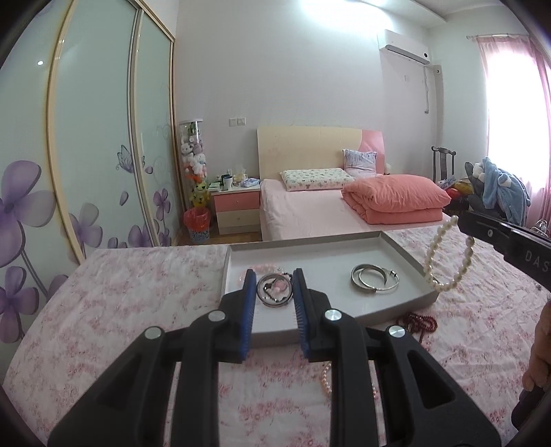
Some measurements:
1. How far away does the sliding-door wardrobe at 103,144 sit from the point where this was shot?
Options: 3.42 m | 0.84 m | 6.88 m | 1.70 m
0.84 m
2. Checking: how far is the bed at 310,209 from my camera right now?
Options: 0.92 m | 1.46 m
1.46 m
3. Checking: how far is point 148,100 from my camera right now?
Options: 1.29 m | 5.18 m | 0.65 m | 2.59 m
1.29 m
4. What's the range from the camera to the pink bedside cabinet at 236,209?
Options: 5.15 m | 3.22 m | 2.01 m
2.01 m
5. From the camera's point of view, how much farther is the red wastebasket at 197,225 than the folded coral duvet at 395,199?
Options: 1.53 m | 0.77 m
0.77 m
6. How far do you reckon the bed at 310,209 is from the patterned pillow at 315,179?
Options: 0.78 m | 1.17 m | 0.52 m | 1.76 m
0.52 m
